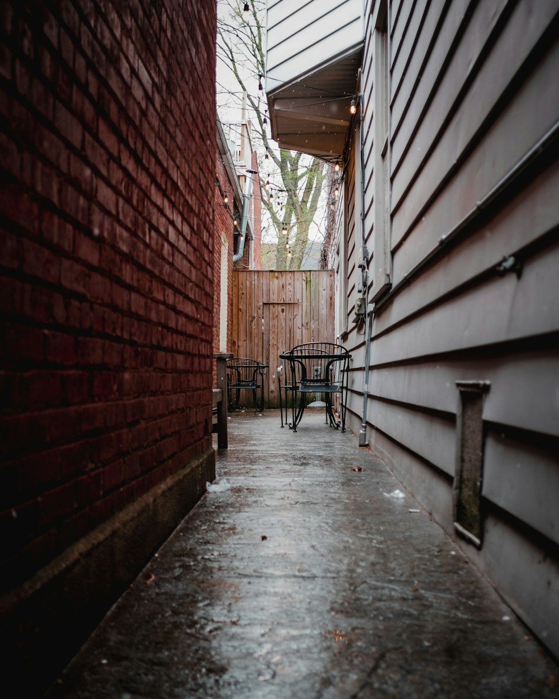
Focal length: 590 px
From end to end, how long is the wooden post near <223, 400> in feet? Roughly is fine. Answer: 2 feet
